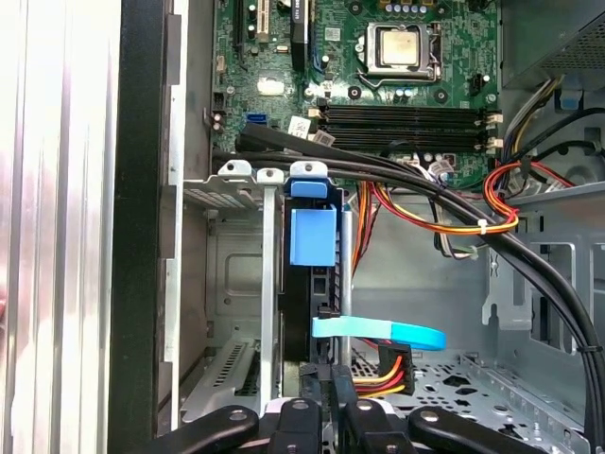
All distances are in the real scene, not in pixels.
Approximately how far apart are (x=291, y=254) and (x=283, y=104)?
0.187 m

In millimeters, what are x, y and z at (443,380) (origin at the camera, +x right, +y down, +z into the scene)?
(107, 113, 281)

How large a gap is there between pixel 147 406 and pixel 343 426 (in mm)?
89

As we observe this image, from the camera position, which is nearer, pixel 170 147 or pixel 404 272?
pixel 170 147

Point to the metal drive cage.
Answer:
(232, 285)

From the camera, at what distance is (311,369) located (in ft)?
0.540

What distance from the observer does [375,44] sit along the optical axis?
0.316 m

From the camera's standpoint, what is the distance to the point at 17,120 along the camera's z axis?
0.328 m

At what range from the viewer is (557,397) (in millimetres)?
247

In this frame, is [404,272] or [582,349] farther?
[404,272]

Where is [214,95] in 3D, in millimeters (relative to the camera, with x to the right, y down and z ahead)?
(-73, -113, 308)

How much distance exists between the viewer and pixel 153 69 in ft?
0.514

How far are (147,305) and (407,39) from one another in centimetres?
29.5

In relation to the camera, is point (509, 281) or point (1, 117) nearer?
point (509, 281)

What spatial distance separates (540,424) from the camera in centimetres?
20.9

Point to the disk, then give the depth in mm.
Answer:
(304, 313), 176 mm

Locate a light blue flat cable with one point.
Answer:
(378,331)

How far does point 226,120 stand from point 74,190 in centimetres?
15.0

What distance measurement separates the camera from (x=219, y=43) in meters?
0.318

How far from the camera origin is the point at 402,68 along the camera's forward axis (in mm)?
315
